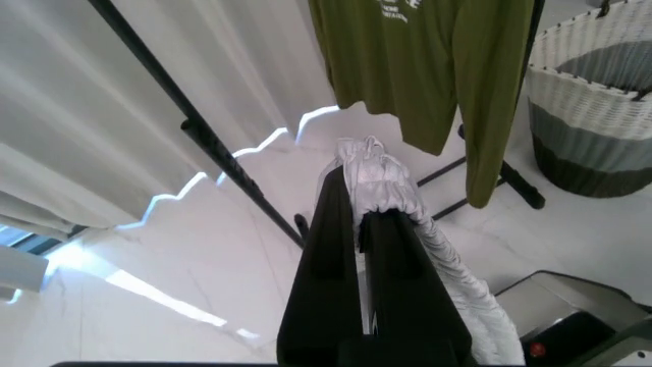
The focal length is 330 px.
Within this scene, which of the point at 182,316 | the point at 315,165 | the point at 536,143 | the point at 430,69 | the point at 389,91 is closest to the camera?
the point at 430,69

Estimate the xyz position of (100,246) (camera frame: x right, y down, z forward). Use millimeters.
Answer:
(-1041, 281, 1516)

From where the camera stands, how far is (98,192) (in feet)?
4.385

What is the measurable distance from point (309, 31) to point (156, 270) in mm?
1141

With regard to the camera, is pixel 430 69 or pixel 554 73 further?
pixel 554 73

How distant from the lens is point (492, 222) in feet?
3.583

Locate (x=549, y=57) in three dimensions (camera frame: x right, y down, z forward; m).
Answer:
(0.637, -0.363, 0.922)

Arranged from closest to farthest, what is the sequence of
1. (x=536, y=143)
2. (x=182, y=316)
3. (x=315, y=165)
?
1. (x=536, y=143)
2. (x=182, y=316)
3. (x=315, y=165)

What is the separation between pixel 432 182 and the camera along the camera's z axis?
1229mm

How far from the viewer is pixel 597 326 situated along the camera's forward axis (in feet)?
2.206

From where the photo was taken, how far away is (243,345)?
3.635 ft

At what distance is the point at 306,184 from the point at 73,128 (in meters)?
0.863

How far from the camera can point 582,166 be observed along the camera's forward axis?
3.049ft

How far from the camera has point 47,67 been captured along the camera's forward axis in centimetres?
97.4

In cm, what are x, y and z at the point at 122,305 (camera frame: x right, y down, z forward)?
(-81.5, 48.4, 131.9)

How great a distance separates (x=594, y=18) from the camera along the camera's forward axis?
83.8cm

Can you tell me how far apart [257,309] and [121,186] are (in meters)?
0.805

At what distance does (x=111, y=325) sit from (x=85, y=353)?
0.419ft

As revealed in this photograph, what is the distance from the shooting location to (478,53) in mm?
500

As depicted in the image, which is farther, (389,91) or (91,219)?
(91,219)

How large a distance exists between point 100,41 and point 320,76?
0.790 meters

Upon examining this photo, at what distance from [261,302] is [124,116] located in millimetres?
833
